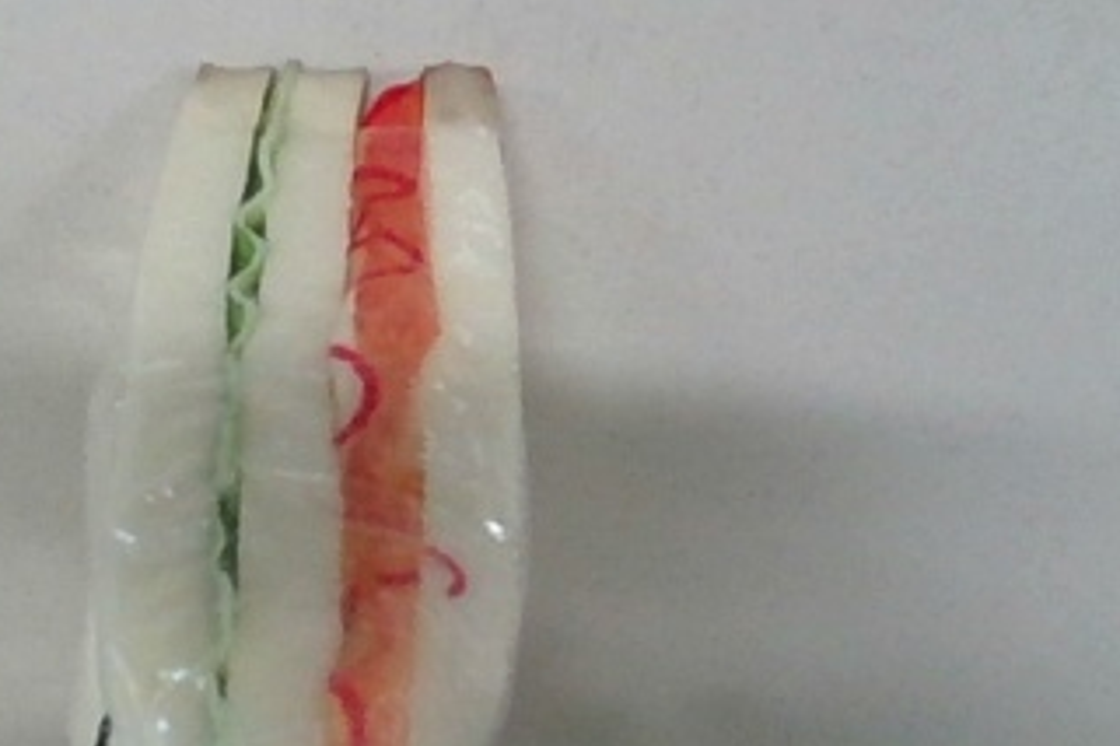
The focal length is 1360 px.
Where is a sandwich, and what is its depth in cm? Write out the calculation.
Location: (309, 600)
Edge pixels: (89, 642), (516, 642)
Size in the image = 516 − 89 = 427 px
True size ≈ 4.9 cm
Depth = focal length × true size ÷ size in the image = 1360 × 4.9 ÷ 427 = 15.6 cm
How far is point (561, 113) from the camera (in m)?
0.220
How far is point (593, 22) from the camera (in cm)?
21.8
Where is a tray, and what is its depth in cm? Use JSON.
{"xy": [904, 250], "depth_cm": 23.1}
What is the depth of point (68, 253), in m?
0.214
